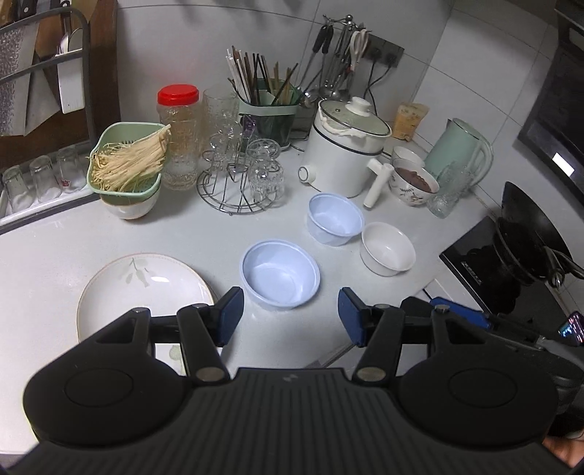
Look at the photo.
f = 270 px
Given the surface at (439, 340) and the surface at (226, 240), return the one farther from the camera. The surface at (226, 240) lies farther out.
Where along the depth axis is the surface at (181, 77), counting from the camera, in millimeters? That's 516 millimetres.
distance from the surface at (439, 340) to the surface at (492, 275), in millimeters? About 701 millimetres apart.
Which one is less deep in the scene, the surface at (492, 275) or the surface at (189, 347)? The closer one is the surface at (189, 347).
